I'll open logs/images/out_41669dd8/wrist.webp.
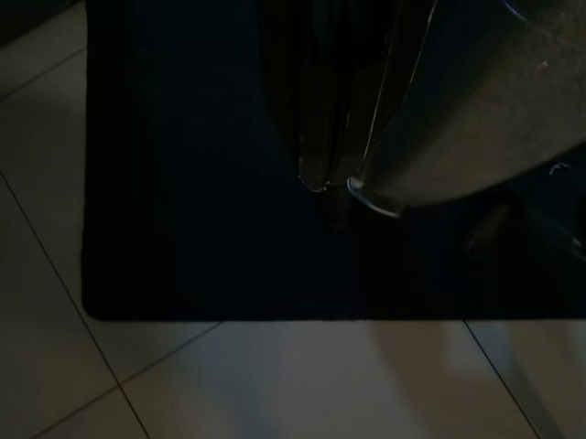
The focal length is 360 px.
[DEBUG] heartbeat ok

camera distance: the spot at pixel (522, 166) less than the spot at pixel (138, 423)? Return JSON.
{"result": true}
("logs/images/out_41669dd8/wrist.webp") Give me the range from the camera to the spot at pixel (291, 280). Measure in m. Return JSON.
{"result_m": 0.684}
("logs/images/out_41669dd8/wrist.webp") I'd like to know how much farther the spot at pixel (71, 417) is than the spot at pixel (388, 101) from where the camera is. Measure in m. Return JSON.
{"result_m": 0.644}
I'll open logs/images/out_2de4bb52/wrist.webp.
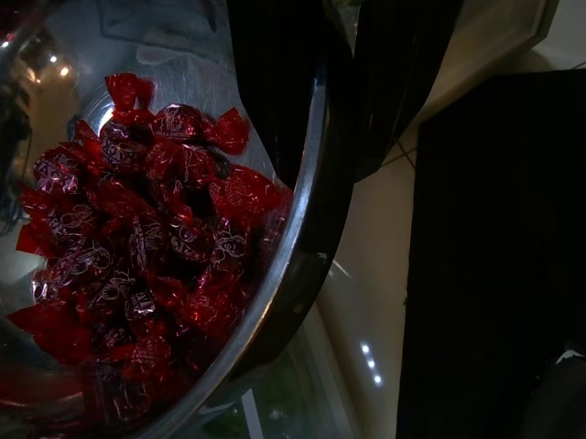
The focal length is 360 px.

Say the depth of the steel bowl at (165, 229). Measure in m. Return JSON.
{"result_m": 0.133}
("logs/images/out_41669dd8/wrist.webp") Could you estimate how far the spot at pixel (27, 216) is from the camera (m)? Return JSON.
{"result_m": 0.722}
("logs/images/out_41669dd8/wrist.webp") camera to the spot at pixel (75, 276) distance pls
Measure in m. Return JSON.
{"result_m": 0.713}
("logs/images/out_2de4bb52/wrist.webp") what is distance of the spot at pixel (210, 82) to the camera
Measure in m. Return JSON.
{"result_m": 0.141}
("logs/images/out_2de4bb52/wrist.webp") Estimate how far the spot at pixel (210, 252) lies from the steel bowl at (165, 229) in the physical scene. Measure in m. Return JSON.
{"result_m": 0.021}
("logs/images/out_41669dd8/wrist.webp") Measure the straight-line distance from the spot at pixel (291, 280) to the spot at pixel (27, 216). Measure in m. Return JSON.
{"result_m": 0.548}
